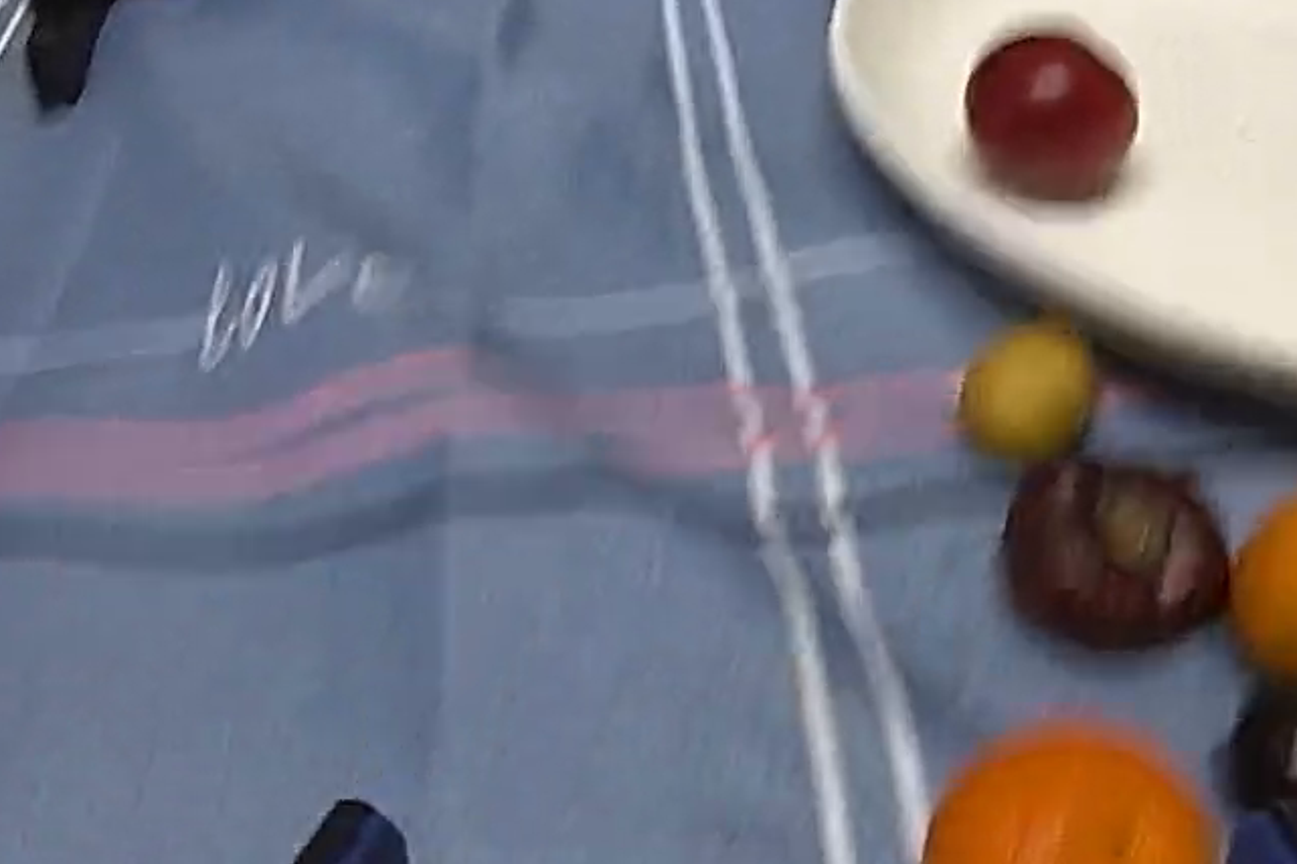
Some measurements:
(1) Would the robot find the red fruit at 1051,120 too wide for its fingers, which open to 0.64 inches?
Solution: Yes
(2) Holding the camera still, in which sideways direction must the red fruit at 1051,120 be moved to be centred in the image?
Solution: left
